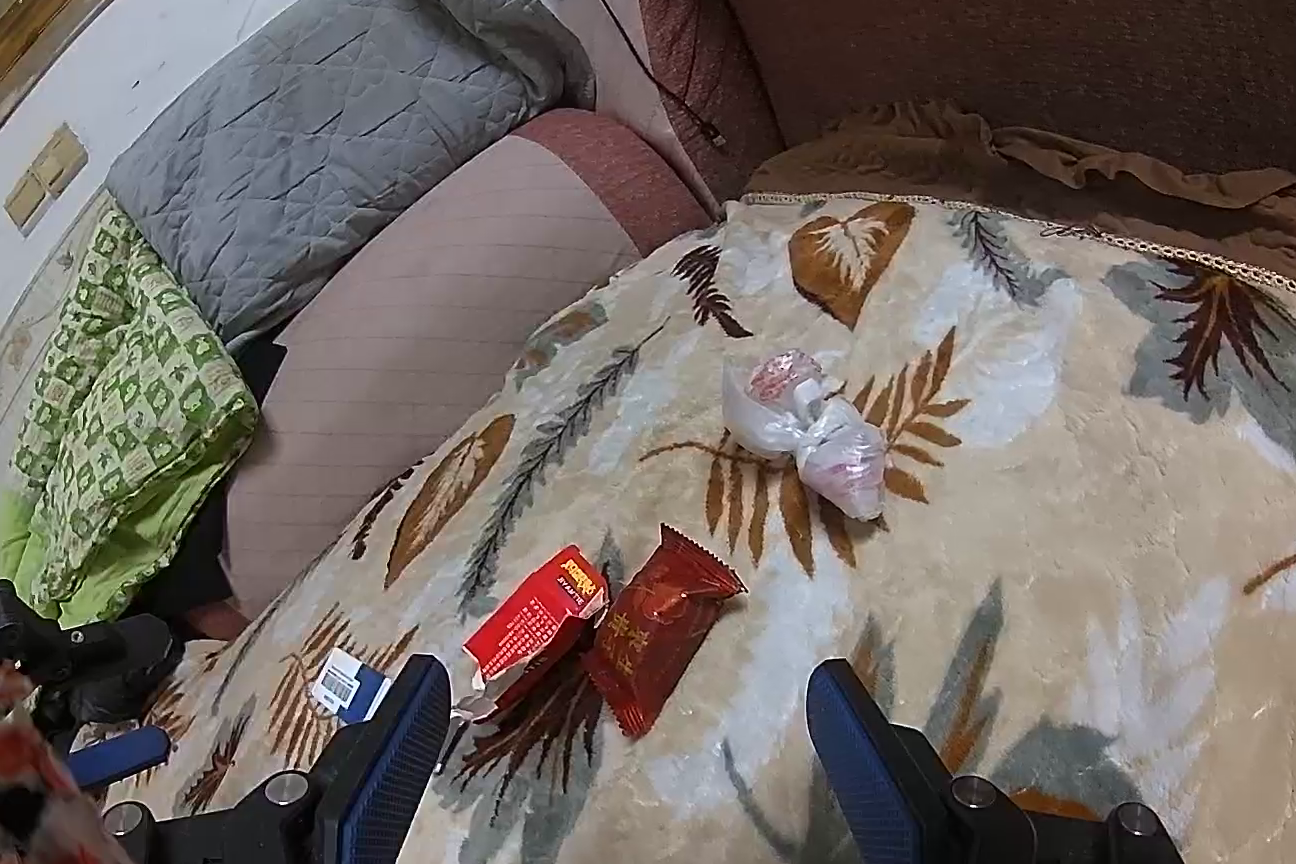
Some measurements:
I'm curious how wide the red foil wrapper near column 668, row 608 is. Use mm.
37 millimeters
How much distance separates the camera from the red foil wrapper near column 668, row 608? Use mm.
224 millimeters
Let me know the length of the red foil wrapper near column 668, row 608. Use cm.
7.1 centimeters
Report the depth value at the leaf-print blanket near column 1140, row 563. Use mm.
141 millimeters
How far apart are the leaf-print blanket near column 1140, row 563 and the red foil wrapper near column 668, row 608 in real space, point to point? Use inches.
6.6 inches
